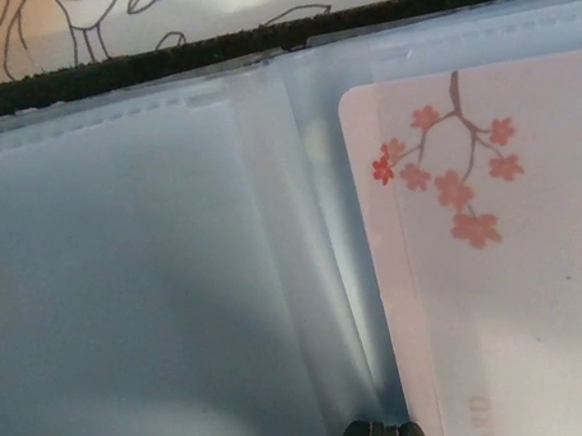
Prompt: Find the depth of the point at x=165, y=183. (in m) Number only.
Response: 0.077

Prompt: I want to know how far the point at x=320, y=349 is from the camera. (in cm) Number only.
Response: 8.7

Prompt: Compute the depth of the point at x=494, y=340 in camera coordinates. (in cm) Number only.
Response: 8.6

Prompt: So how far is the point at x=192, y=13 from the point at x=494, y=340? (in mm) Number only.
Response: 66

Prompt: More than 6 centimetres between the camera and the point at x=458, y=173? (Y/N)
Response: Y

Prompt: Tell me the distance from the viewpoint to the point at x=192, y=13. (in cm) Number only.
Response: 7.5

